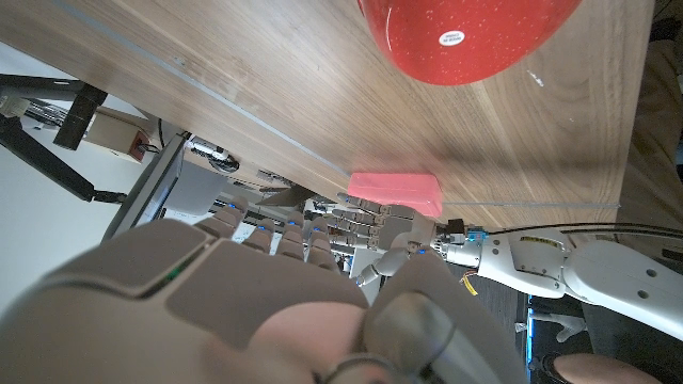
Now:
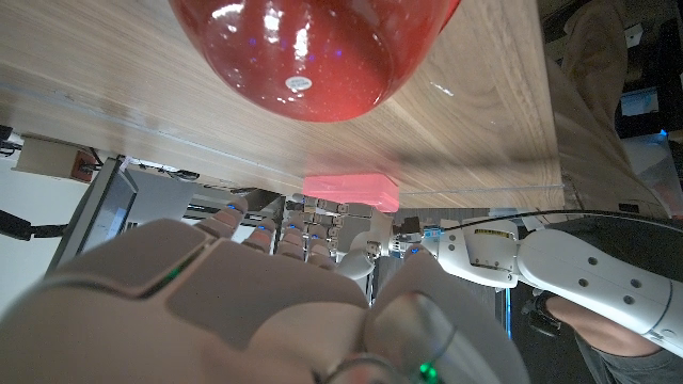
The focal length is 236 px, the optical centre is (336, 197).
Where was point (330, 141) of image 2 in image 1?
[399, 131]
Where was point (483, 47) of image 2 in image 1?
[593, 35]
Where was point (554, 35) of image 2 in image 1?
hidden
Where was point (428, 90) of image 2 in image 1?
[521, 78]
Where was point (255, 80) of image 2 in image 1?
[415, 34]
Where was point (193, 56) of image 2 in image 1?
[321, 29]
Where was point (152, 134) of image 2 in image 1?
[231, 110]
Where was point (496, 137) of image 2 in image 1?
[568, 137]
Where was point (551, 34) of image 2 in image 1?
hidden
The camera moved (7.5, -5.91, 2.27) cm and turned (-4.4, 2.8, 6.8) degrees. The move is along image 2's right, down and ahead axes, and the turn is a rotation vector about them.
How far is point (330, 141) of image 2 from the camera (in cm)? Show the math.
In image 1: (399, 131)
Lens distortion: small
With the camera's turn undone = (399, 131) rotated by (4.4, -2.8, -6.8) degrees = (379, 105)
Parallax in x = 379 - 330 = 49 px
Pixels from centre = 379 - 336 = 43 px
Depth = (focal length × move right - pixels from centre × move ahead) / parallax = (236 × 7.5 - 43 × 2.27) / 49 = (1770 - 97.61) / 49 = 1672.39 / 49 = 34.1 cm
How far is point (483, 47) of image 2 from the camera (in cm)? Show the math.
In image 1: (593, 35)
Lens distortion: small, but non-square pixels can throw off triangulation
Depth ≈ 16.1 cm
